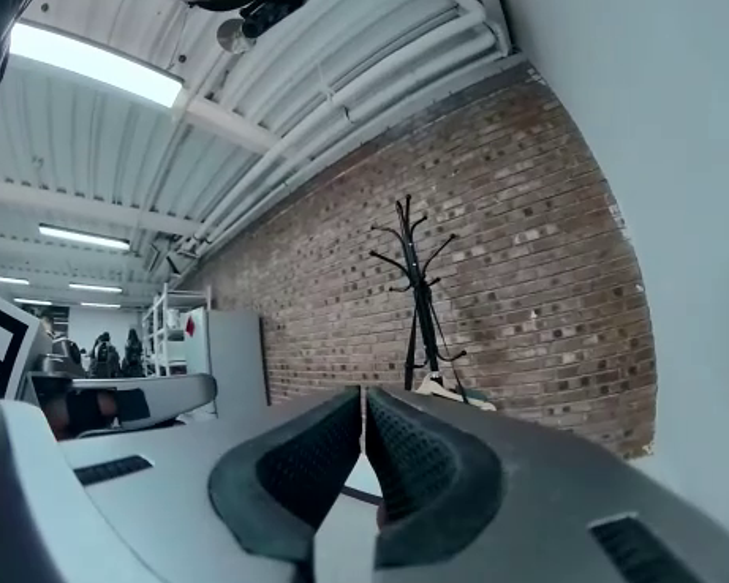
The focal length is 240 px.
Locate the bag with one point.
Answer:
(467,395)

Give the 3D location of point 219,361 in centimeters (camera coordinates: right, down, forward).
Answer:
(-116.1, 57.7, 172.5)

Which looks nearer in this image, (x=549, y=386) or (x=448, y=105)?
(x=549, y=386)

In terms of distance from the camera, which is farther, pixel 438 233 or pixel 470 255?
pixel 438 233

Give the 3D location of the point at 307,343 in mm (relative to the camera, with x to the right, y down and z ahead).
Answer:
(-436, 406, 1803)

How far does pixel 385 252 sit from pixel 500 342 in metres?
0.82

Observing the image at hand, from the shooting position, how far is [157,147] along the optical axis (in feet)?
4.98

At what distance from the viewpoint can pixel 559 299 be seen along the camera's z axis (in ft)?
2.96

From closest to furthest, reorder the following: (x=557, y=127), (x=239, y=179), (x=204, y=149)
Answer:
(x=557, y=127) < (x=204, y=149) < (x=239, y=179)

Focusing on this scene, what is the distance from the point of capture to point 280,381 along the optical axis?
1.98 meters

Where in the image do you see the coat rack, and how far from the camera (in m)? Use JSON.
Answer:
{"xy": [416, 291], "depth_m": 0.982}

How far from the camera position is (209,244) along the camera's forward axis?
8.723ft

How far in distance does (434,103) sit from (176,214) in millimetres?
3242

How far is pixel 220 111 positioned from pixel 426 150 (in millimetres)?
1542

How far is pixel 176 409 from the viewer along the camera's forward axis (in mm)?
127

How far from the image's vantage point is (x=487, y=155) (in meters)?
1.08

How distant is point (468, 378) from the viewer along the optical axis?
3.689 ft

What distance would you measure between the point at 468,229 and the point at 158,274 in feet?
15.97

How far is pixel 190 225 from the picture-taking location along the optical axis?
9.075 feet
